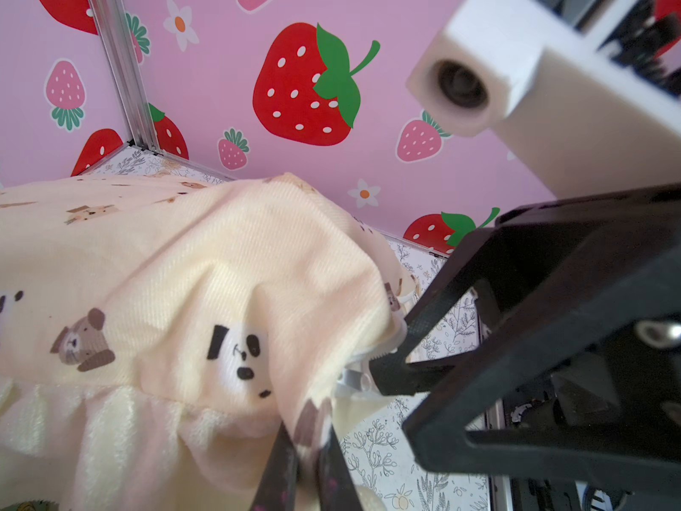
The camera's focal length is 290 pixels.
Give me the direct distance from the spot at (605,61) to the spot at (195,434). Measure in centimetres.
14.1 centimetres

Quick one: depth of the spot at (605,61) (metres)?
0.070 metres

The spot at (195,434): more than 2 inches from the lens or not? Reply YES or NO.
YES

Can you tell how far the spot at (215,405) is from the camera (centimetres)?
9.1 centimetres

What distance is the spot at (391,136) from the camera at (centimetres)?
46.1 centimetres

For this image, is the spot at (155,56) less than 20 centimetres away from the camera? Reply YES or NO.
NO

